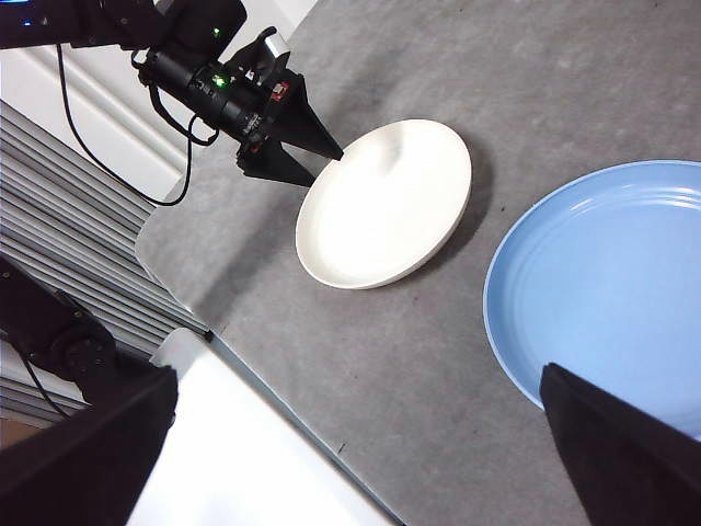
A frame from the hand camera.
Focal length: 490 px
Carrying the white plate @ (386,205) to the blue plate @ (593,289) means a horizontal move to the right in the frame.
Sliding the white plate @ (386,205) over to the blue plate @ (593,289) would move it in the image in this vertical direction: down.
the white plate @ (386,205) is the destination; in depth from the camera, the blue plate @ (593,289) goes farther
